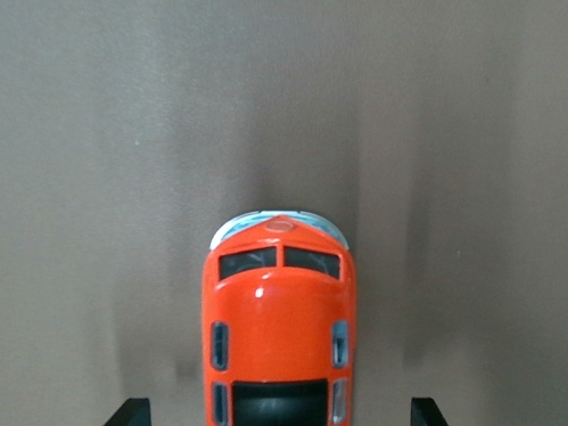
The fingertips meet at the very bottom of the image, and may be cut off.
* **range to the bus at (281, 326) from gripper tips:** 5.8 cm
